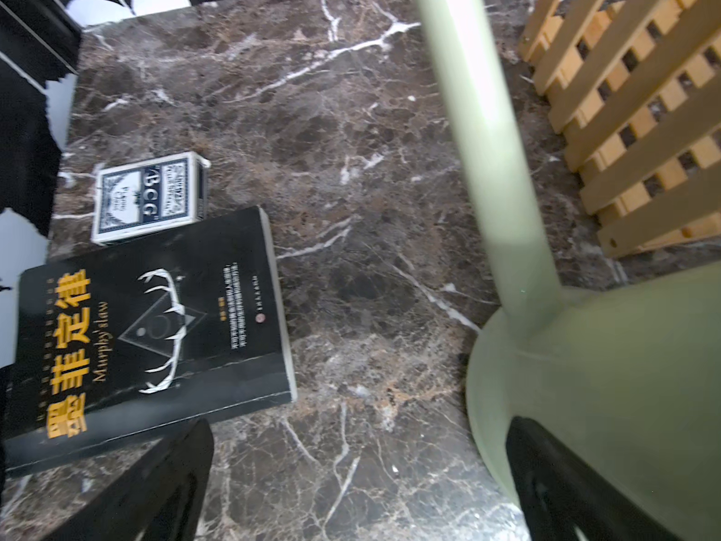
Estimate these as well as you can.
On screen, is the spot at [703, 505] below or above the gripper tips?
below

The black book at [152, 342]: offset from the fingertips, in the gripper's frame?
15.6 cm to the left / 7.2 cm down / 12.0 cm forward

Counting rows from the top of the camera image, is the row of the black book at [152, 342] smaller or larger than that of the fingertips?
smaller

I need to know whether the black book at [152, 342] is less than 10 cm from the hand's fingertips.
nope

